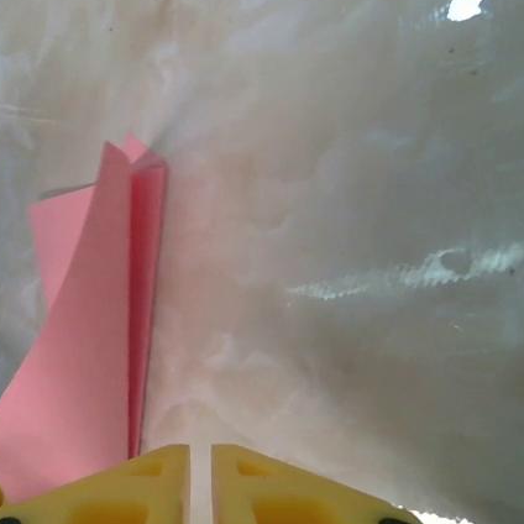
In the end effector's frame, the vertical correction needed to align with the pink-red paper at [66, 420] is 2.7 centimetres down.
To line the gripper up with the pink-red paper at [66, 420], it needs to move 4.0 centimetres to the left.
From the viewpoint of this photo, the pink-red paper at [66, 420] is 14.4 centimetres away.
